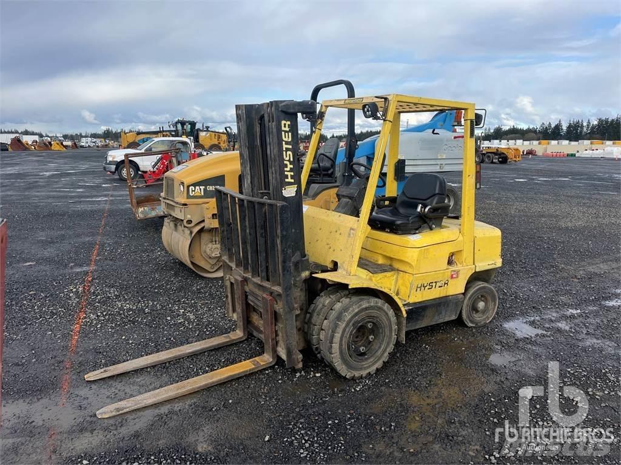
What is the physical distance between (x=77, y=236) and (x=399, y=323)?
25.0ft

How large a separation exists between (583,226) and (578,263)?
349cm

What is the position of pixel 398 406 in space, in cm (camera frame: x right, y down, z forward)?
(67, 134, 350)

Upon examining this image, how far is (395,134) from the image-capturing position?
4.91 meters

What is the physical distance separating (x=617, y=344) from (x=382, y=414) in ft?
9.35

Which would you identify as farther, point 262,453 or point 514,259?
point 514,259

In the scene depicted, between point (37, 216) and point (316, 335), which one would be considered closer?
point (316, 335)

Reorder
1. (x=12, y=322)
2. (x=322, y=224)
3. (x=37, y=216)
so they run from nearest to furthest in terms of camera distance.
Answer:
(x=322, y=224) < (x=12, y=322) < (x=37, y=216)

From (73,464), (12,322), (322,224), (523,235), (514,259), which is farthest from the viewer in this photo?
(523,235)

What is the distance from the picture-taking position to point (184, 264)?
7184 millimetres

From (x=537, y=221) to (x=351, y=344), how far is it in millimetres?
8788

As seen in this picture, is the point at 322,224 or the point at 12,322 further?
the point at 12,322

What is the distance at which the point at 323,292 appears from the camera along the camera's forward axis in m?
3.76

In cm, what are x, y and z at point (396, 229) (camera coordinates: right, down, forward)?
(81, -3, 427)

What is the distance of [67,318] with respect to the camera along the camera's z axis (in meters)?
5.14

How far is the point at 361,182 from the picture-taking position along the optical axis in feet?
14.3

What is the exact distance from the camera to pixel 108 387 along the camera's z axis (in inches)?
149

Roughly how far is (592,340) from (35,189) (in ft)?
62.4

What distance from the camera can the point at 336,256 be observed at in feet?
12.8

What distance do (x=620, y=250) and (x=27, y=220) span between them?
1289 centimetres

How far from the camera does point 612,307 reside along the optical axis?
555 centimetres

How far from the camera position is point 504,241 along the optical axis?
8.71 metres

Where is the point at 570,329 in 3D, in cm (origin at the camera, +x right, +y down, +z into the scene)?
(281, 105, 493)
